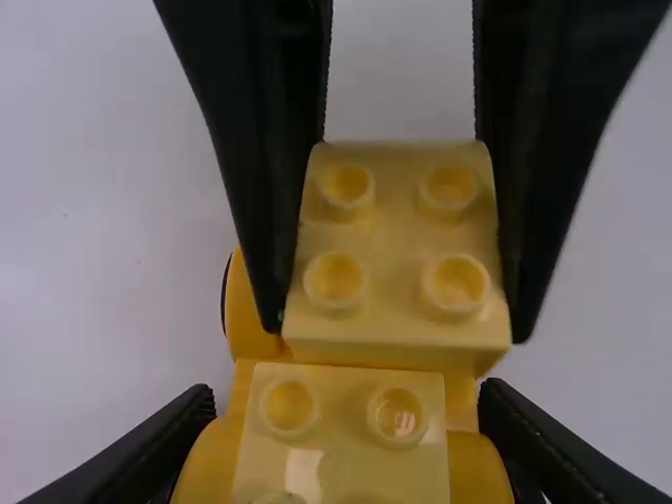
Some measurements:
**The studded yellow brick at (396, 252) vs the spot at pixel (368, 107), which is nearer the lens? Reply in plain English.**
Should be the studded yellow brick at (396, 252).

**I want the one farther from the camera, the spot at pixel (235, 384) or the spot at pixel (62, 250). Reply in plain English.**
That would be the spot at pixel (62, 250).

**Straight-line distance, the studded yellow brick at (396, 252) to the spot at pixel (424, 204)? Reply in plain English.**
About 0.009m apart.

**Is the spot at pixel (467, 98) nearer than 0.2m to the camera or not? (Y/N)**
Y

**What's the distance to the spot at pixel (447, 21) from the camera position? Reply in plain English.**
Approximately 0.192m.

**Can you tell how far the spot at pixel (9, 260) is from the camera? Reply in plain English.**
I'd say 0.131m.

